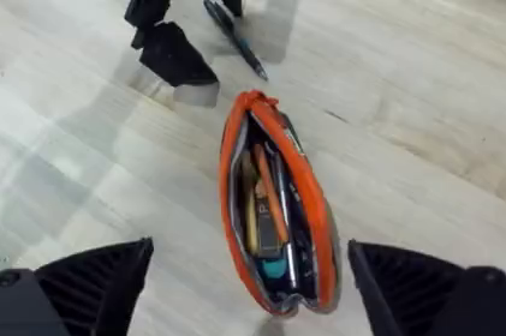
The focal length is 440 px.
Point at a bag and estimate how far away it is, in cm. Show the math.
Location: (277, 204)
Opposite edges: (248, 92), (296, 307)
Apparent size = √((296 − 248)² + (307 − 92)²) = 220 px
Real size ≈ 21.3 cm
Distance from the camera = focal length × real size ÷ apparent size = 440 × 21.3 ÷ 220 = 42.6 cm
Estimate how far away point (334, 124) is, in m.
0.49
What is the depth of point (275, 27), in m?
0.55
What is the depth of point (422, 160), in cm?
46.6
